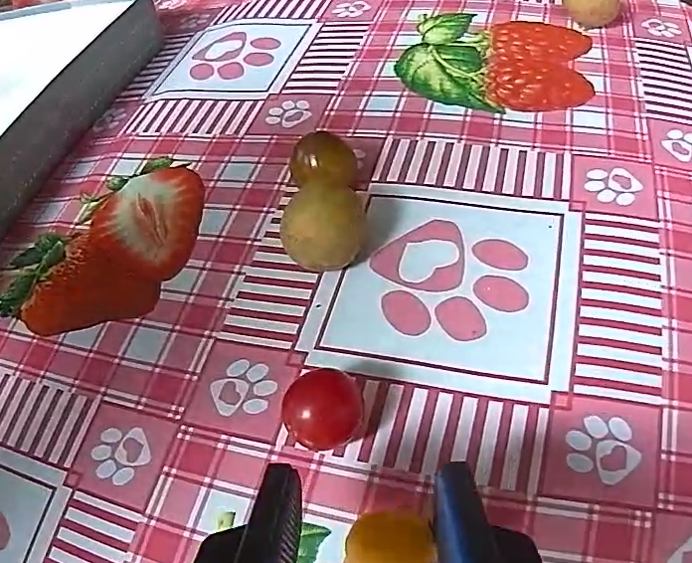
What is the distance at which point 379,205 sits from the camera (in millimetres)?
202

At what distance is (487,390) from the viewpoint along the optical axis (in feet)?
0.506

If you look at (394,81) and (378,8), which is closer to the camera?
(394,81)

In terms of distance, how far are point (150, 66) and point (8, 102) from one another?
0.092m

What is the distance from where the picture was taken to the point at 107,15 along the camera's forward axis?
30.7cm

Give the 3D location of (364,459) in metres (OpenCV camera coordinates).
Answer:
(0.004, 0.044, 0.148)

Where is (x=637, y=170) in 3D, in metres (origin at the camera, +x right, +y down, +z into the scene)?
(0.100, -0.040, 0.192)

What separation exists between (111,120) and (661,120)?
243mm

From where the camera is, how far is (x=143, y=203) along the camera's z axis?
0.746 ft

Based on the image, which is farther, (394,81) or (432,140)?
(394,81)

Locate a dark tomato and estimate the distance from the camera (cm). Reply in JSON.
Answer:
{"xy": [322, 159], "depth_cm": 19.7}

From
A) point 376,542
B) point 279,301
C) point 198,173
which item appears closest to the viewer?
point 376,542

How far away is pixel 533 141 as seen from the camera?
0.211m

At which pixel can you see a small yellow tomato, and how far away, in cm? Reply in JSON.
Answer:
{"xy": [392, 554], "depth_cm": 11.8}

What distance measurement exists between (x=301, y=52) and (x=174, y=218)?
112 mm

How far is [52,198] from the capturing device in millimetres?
245

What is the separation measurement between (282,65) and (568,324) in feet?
0.600

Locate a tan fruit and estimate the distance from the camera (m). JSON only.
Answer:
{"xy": [322, 233], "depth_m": 0.173}

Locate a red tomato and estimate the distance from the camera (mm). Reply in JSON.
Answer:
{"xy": [322, 407], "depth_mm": 141}

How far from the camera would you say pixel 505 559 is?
83 millimetres

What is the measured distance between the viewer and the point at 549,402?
14.8 centimetres
